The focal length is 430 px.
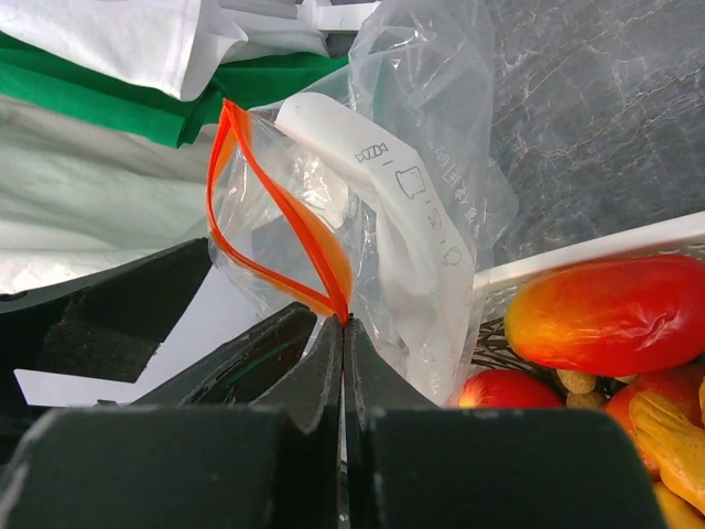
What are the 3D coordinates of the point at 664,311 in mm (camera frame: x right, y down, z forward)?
(133, 19, 180)

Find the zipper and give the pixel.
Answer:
[275,237]

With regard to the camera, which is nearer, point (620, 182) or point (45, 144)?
point (620, 182)

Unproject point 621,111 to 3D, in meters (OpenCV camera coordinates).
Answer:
(0.181, -0.103, 0.284)

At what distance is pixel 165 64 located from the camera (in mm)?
327

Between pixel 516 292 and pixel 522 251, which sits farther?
pixel 522 251

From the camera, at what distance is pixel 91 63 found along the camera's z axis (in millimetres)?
314

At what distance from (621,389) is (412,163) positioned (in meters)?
0.178

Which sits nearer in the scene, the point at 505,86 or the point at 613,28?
the point at 613,28

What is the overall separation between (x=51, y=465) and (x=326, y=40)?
63.4 cm

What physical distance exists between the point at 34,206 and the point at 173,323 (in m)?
0.328

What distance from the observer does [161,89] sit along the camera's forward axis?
32.7cm

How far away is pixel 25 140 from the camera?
482 mm

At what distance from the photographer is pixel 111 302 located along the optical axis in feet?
0.598

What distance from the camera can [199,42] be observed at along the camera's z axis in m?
0.346

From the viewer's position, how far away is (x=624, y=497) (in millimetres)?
29

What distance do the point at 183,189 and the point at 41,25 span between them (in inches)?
8.85

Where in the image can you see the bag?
[435, 121]

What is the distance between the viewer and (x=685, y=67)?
10.03 inches
